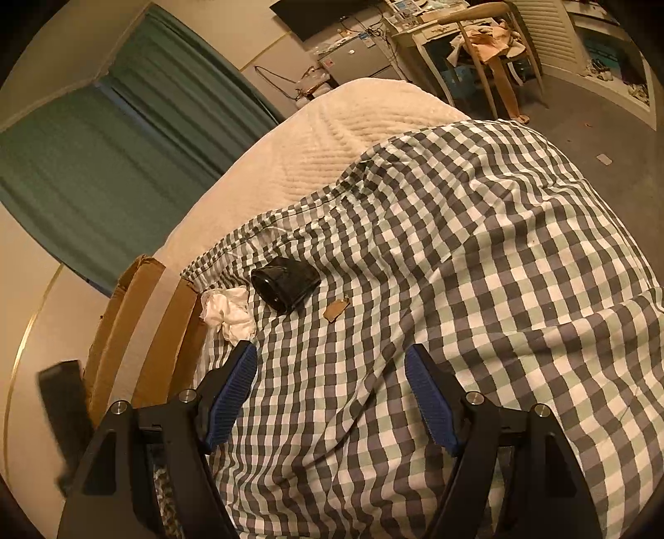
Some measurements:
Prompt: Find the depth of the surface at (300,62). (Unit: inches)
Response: About 58.7 in from the camera.

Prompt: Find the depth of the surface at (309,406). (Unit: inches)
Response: About 7.7 in from the camera.

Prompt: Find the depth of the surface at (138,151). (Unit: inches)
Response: About 60.0 in from the camera.

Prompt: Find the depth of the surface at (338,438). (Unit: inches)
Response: About 6.1 in from the camera.

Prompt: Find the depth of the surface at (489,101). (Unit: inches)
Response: About 39.2 in from the camera.

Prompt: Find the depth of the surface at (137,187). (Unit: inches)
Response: About 56.6 in from the camera.

